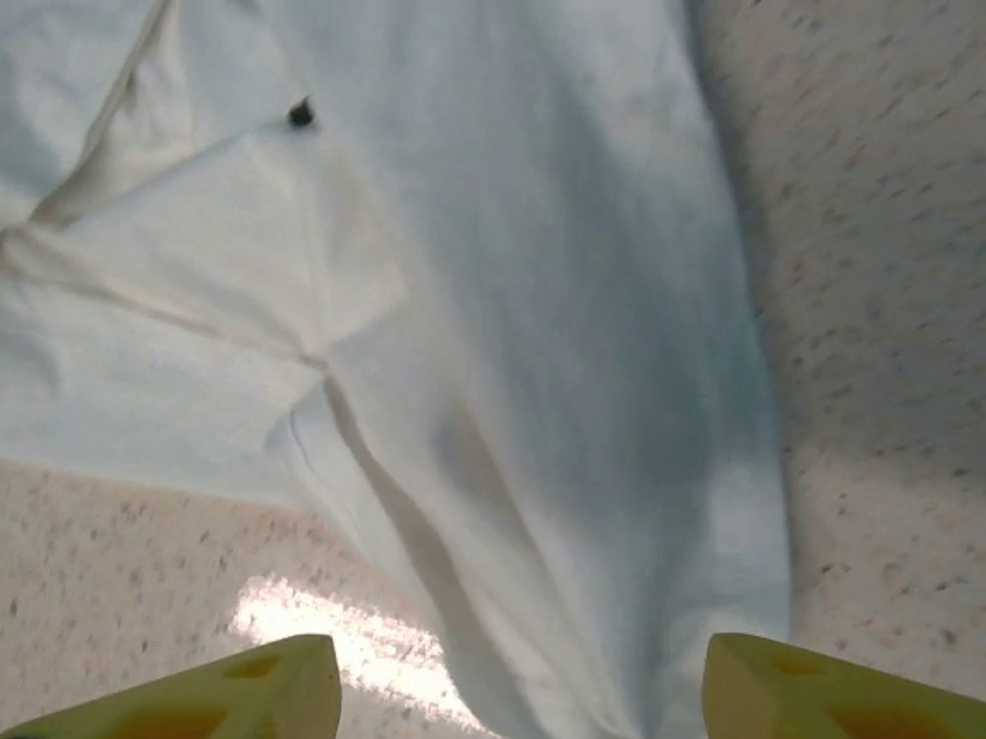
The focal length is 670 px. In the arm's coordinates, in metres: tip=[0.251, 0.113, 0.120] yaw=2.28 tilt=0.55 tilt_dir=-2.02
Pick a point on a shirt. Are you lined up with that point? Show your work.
Shirt: pixel (577, 515)
Spot straight below the gripper: (596, 561)
Error right in the picture ≈ -0.005 m
Error up in the picture ≈ 0.012 m
Picture right, in the arm's axes = (cos(yaw), sin(yaw)) = (cos(2.28), sin(2.28)) = (-0.651, 0.759)
Picture up, in the arm's axes = (-sin(yaw), cos(yaw)) = (-0.759, -0.651)
Move = error right × picture right + error up × picture up = -0.005 × (-0.651, 0.759) + 0.012 × (-0.759, -0.651) = (-0.006, -0.012) m
New position = tip + move = (0.251, 0.113) + (-0.006, -0.012) = (0.245, 0.101) m
Length of the move = √((-0.006)² + (-0.012)²) = 0.013 m
Lined up (within 0.02 m)? 0.013 < 0.02, so yes
